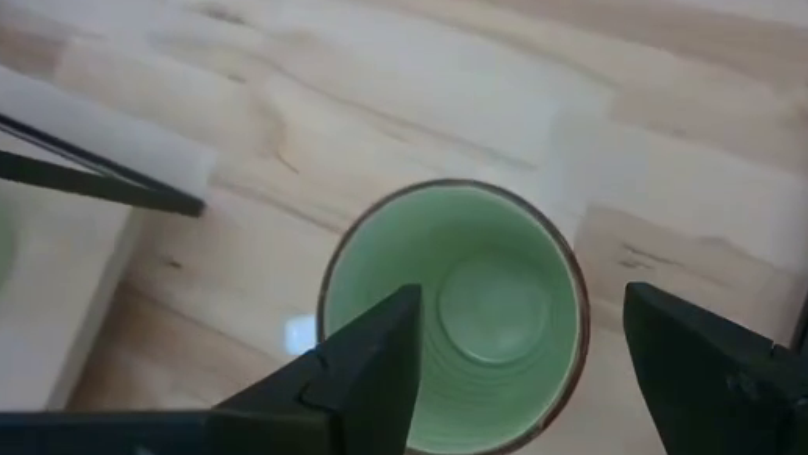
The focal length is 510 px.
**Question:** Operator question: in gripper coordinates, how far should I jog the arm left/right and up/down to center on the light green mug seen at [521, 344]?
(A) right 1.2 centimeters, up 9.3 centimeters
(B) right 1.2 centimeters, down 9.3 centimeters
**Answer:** B

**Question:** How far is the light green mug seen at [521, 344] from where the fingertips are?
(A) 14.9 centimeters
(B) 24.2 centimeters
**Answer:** A

